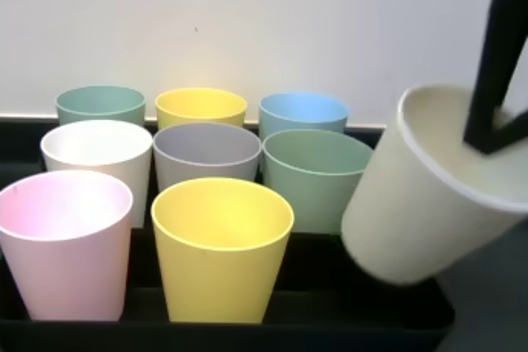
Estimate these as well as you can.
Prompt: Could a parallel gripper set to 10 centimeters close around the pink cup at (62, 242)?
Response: yes

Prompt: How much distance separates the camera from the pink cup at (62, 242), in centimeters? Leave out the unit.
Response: 24.2

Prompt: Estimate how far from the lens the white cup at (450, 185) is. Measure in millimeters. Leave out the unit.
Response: 195

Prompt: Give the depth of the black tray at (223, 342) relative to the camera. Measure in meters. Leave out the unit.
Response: 0.264

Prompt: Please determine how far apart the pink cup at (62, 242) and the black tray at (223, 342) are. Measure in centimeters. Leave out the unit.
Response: 9.8

